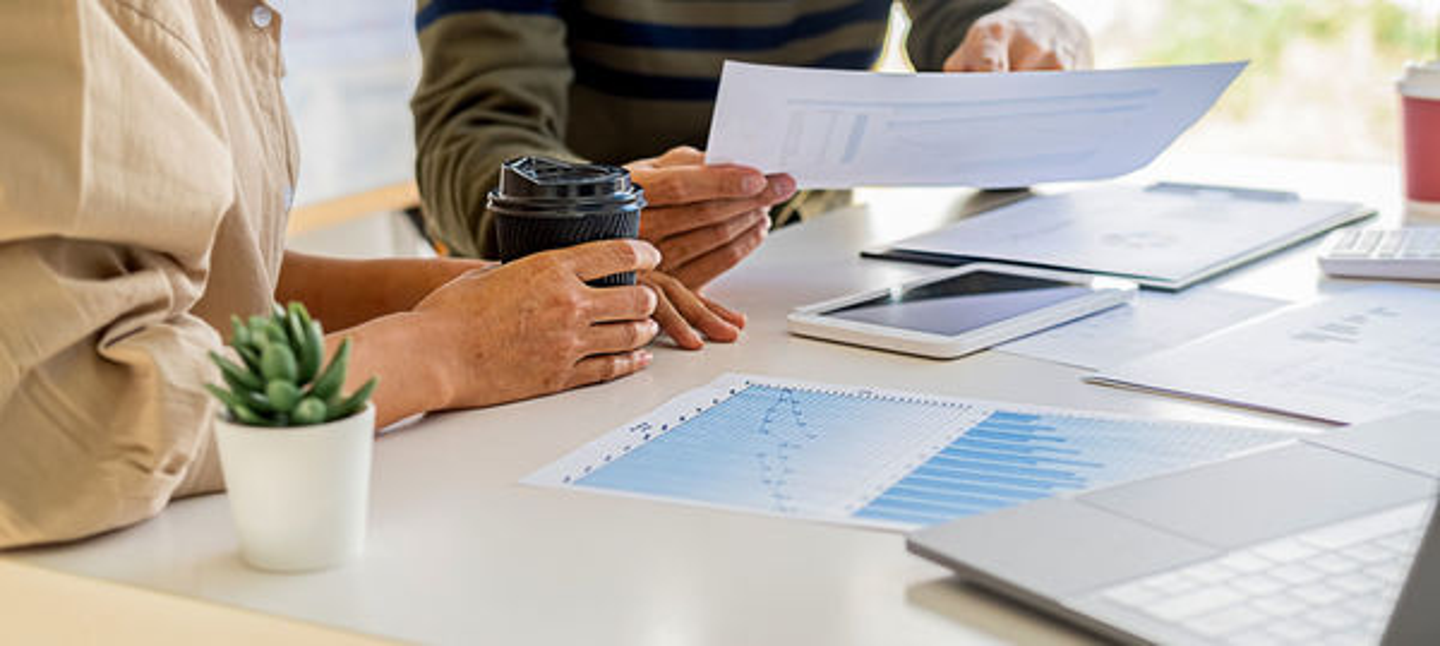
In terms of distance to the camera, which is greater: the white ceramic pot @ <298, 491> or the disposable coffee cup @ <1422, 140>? the disposable coffee cup
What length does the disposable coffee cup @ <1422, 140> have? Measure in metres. 0.11 m
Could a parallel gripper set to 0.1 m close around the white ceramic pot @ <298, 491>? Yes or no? yes
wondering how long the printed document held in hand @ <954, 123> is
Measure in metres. 0.31 m
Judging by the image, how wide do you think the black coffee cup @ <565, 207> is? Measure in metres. 0.08 m
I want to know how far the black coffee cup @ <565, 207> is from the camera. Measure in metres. 1.25 m
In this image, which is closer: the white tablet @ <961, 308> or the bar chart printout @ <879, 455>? the bar chart printout
